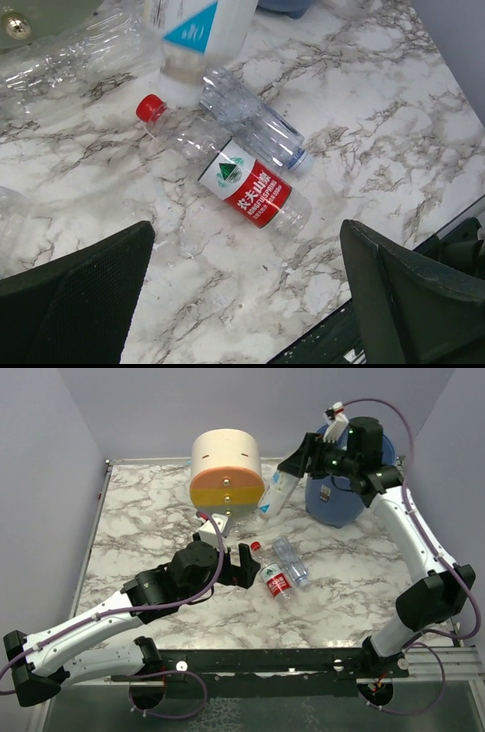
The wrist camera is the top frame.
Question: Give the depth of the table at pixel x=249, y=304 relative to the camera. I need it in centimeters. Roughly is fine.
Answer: Approx. 38 cm

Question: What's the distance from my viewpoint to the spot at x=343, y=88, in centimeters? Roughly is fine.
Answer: Approx. 52 cm

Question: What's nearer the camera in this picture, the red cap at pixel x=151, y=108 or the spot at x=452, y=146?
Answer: The red cap at pixel x=151, y=108

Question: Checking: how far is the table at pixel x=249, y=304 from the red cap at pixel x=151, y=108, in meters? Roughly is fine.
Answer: Approx. 0.25 m

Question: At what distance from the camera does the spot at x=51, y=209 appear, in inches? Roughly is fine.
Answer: Approx. 14 in

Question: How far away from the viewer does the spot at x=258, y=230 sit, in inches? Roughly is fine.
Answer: Approx. 16 in

